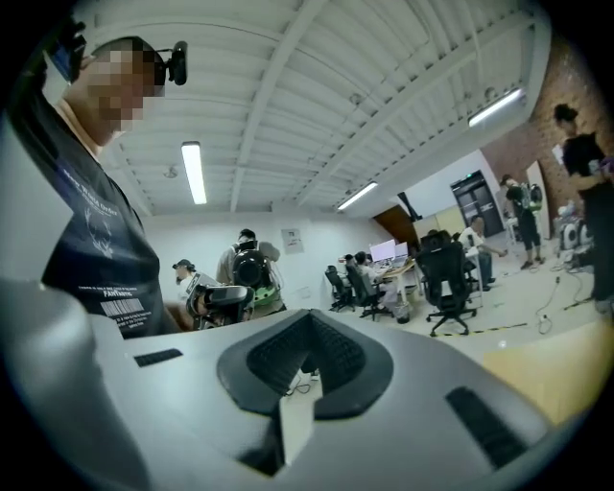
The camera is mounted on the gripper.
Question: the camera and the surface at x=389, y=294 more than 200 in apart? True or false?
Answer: false

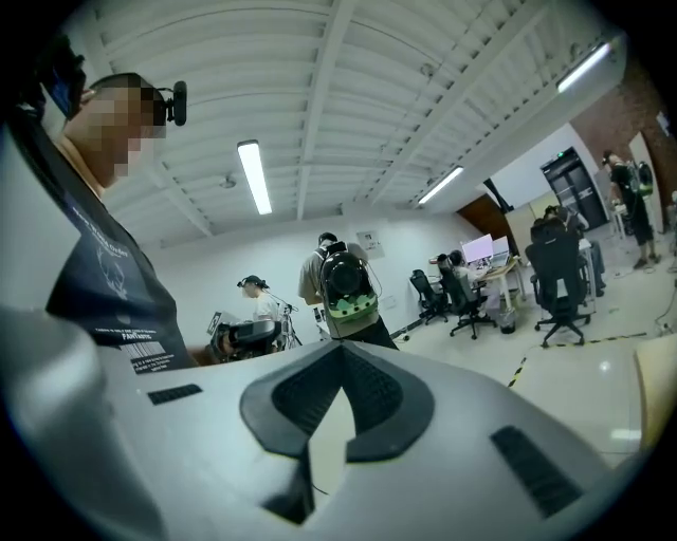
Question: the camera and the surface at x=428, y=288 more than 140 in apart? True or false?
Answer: false

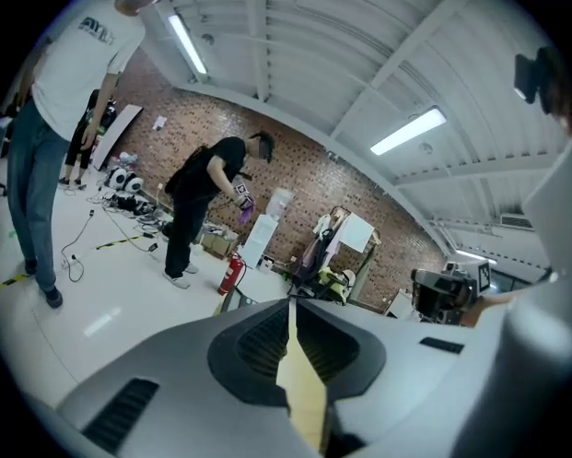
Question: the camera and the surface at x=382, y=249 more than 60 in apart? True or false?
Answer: true

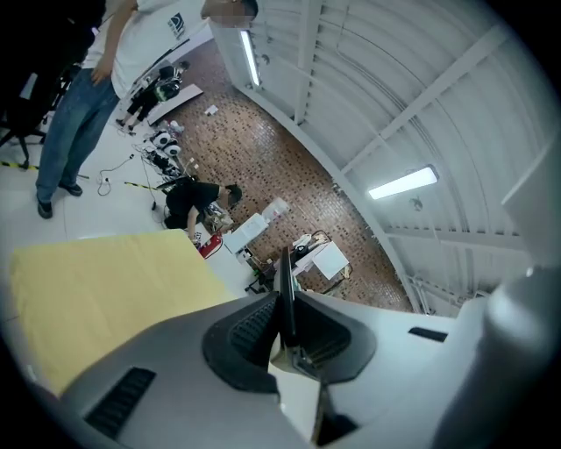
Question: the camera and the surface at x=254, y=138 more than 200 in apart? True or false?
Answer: false

